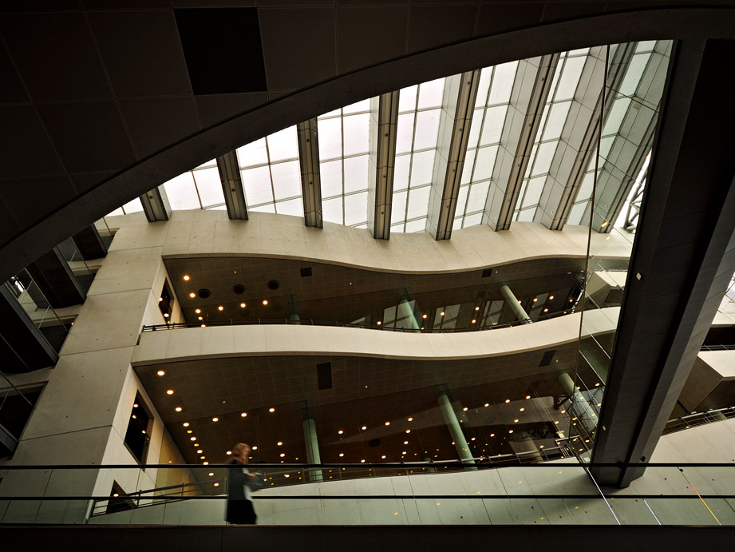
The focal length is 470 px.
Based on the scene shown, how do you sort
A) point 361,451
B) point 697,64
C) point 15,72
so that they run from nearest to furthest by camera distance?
point 15,72
point 697,64
point 361,451

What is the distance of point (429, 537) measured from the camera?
7.61 meters

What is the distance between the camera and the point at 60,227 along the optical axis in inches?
189

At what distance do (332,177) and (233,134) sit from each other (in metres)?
15.8

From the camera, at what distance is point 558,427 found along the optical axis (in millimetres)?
18416

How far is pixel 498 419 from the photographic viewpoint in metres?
20.1

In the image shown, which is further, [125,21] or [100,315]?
[100,315]

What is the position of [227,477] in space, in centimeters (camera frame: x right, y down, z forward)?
(-229, 329, 762)

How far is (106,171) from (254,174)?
15188 millimetres

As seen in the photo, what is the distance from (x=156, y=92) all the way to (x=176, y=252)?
15.4 metres

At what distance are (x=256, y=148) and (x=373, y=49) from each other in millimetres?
14108

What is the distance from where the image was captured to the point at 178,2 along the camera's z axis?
4229mm

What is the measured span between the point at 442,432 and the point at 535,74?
15.0 metres

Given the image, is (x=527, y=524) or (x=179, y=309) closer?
(x=527, y=524)

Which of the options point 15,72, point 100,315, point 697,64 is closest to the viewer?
point 15,72

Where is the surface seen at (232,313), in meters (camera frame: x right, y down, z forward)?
(-6.18, 1.72, 21.33)

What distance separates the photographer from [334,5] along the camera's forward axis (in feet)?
14.8

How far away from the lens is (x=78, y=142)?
4.53m

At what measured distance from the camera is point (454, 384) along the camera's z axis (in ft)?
66.8

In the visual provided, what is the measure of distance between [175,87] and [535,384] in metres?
20.4

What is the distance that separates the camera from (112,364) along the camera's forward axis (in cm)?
1480

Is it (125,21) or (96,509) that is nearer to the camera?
(125,21)

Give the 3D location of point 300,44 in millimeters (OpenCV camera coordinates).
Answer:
(-665, -2292, 4625)
